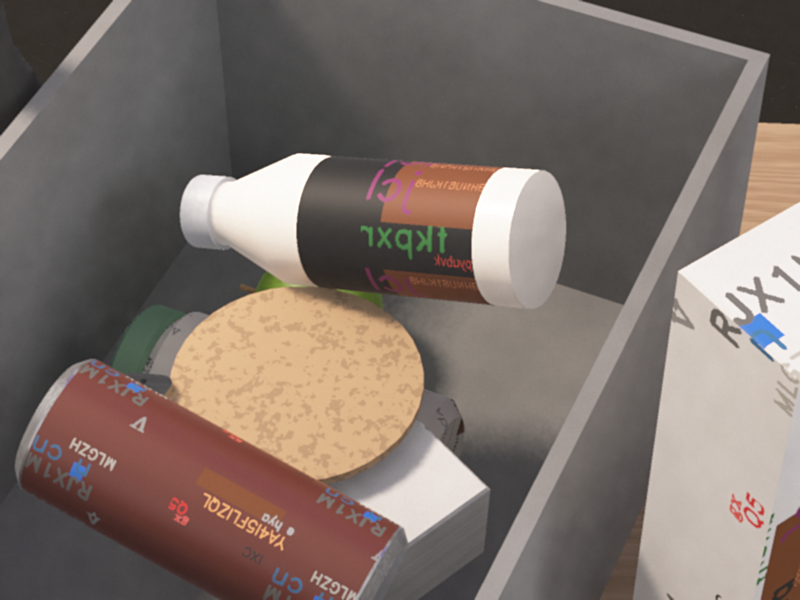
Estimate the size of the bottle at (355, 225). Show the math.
True size ~ 15.9 cm
Opposite edges: (180, 212), (564, 241)
Size in pixels = sqrt((564 - 180)**2 + (241 - 212)**2) = 385 px
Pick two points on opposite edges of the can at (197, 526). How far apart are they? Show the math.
True size ~ 5.3 cm
Opposite edges: (172, 573), (244, 440)
Size in pixels = sqrt((244 - 172)**2 + (573 - 440)**2) = 151 px
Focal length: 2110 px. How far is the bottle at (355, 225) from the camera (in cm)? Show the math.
Depth = focal length * true size / size in pixels = 2110 * 15.9 / 385 = 87.1 cm
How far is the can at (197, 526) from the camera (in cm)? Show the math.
Depth = focal length * true size / size in pixels = 2110 * 5.3 / 151 = 74.1 cm
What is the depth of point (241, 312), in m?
0.84
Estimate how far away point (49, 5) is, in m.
1.42
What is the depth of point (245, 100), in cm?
100.1
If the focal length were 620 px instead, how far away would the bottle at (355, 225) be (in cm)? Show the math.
Depth = focal length * true size / size in pixels = 620 * 15.9 / 385 = 25.6 cm
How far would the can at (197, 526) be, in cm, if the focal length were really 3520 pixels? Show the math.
Depth = focal length * true size / size in pixels = 3520 * 5.3 / 151 = 123.5 cm
